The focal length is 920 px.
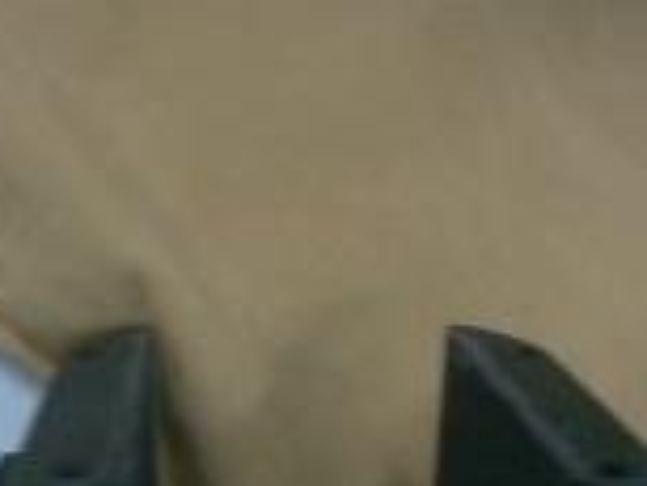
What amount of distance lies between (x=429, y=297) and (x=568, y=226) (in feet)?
0.099

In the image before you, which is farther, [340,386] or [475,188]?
[475,188]

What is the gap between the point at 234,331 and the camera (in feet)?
0.375

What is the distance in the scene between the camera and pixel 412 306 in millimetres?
121

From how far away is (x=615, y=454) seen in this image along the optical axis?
74 mm

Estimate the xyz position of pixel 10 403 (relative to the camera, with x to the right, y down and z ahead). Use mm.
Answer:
(-37, 19, 104)

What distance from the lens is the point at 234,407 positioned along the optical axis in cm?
9.6

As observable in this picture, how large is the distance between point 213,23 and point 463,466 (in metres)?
0.075

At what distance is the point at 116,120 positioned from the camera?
122 mm

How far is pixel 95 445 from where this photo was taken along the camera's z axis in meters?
0.070

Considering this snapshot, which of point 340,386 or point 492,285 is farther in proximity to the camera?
point 492,285

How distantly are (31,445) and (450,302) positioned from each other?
66 mm

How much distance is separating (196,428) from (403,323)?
33 mm

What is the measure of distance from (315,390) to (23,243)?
0.132 feet

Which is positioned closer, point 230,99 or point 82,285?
point 82,285

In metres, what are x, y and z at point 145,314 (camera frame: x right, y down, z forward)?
(-0.021, 0.009, 0.106)

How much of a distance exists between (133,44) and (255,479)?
65mm

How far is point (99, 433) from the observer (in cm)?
7.2

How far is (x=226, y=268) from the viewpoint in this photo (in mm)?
119

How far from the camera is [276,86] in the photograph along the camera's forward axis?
0.439 feet

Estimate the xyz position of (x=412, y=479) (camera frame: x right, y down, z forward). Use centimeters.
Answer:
(1.0, 2.6, 10.1)
